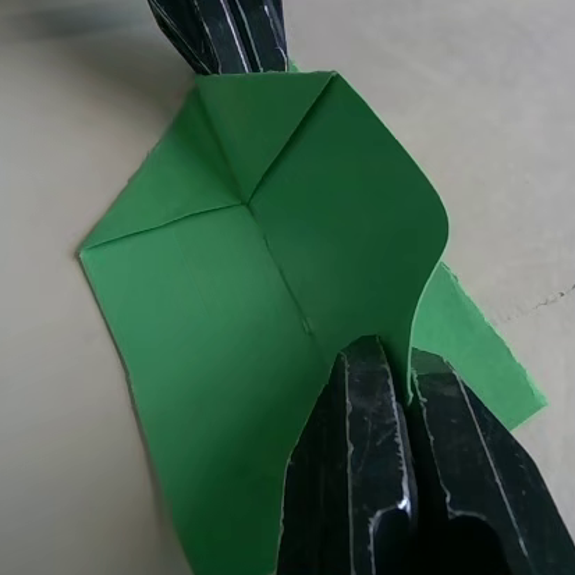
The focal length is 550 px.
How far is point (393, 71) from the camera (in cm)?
14.9
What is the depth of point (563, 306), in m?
0.115
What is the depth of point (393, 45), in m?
0.154
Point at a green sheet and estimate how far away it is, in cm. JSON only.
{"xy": [274, 235], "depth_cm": 12.6}
